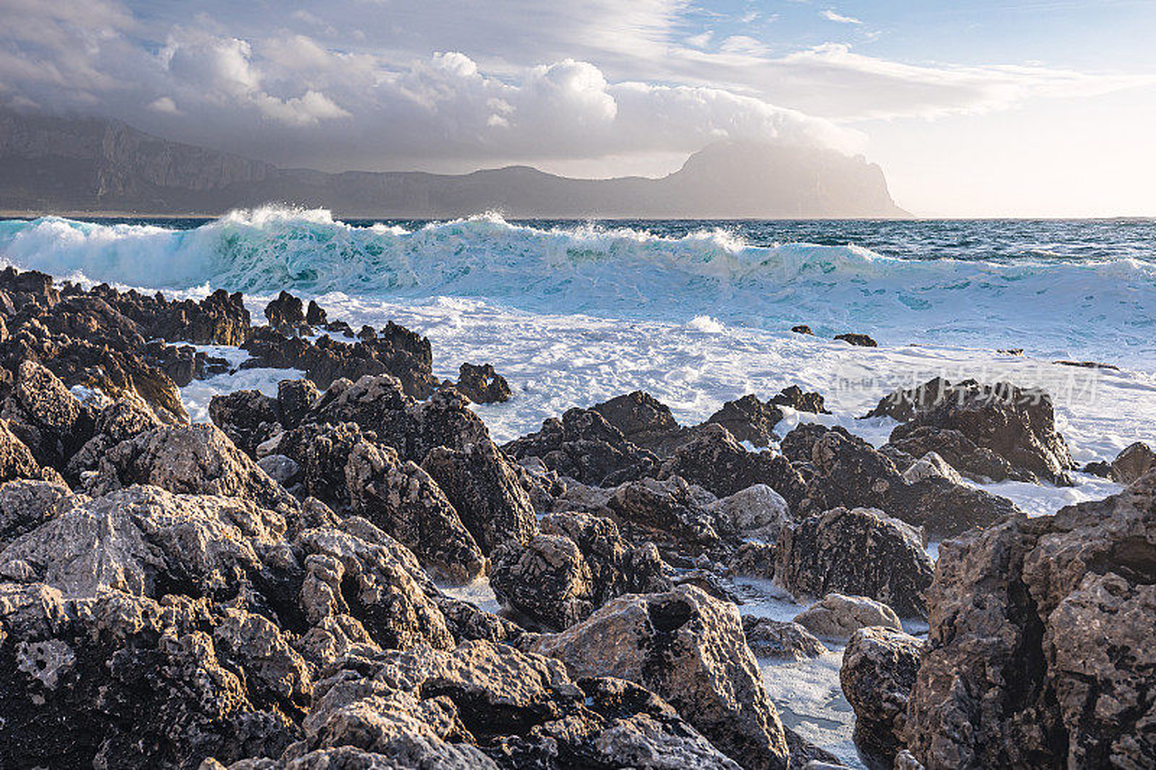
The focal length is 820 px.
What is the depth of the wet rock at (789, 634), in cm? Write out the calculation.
Endpoints: (744, 634), (826, 649)
Actual span ≈ 36.9 cm
Apparent span = √((826 - 744)² + (649 - 634)²) = 83 px
Distance = focal length × actual span / apparent span = 820 × 36.9 / 83 = 364.6 cm
